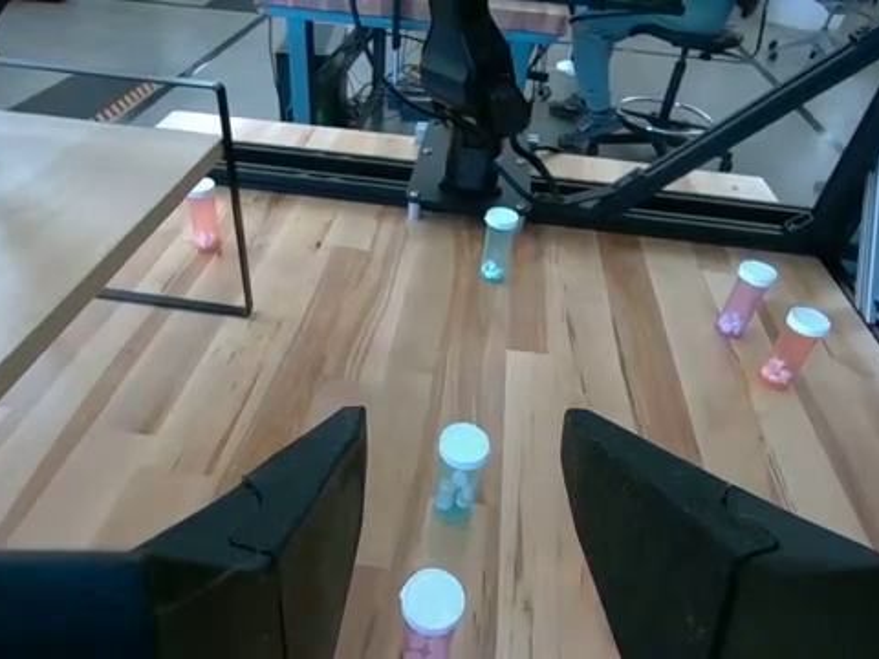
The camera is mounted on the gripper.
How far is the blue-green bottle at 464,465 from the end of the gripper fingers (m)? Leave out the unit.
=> 0.202
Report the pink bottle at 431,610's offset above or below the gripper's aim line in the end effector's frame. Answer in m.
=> 0.134 down
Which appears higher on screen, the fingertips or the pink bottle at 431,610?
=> The fingertips
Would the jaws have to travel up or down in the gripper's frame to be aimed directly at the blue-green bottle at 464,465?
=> down
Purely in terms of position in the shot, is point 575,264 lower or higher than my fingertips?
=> Higher
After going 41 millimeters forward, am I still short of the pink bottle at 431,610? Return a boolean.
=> True
